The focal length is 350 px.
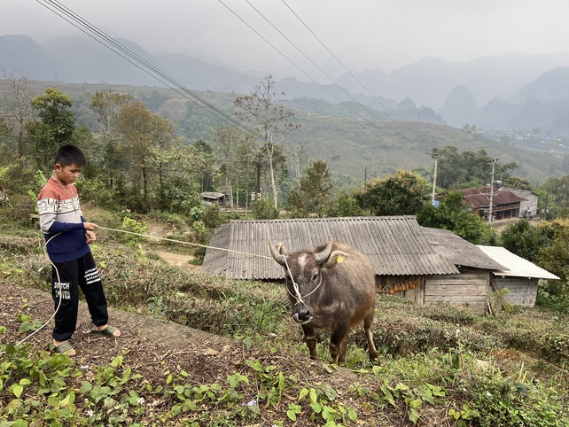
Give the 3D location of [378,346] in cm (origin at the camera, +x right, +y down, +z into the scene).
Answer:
(172, 243, 649)

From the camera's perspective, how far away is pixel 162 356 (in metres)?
3.78

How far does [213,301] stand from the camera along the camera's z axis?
5.82 m

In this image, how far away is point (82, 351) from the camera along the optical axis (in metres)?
3.75

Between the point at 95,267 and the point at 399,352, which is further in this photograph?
the point at 399,352

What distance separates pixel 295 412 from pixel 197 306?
2.79 m

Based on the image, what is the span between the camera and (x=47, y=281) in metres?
6.13

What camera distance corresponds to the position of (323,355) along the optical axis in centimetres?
511

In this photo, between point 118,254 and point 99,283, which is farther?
point 118,254

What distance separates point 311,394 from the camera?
320 cm

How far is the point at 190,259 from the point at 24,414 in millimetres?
18645

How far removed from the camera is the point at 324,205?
29420mm

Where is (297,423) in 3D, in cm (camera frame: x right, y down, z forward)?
(11, 182, 309)

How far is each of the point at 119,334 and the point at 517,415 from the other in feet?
13.4

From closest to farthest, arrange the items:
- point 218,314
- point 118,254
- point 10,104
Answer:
point 218,314 → point 118,254 → point 10,104

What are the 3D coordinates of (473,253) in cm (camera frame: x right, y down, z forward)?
(862, 182, 1614)

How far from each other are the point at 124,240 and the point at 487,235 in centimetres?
2554

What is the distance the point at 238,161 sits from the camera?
41.4 m

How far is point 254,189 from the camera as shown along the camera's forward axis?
46486 mm

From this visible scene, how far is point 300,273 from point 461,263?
41.2 ft

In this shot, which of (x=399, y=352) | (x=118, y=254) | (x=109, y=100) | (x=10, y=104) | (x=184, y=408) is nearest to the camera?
(x=184, y=408)

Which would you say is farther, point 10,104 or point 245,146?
point 10,104

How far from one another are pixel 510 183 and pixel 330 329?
72.9 meters
